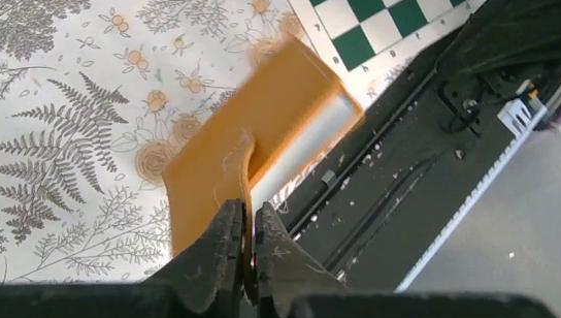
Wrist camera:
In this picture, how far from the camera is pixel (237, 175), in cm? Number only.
16.5

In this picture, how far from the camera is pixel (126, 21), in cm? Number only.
39.7

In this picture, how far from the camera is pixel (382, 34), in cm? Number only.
47.2

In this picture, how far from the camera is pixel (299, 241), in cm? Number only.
44.4

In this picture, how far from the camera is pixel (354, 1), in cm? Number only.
46.3

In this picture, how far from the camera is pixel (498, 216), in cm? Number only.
51.1

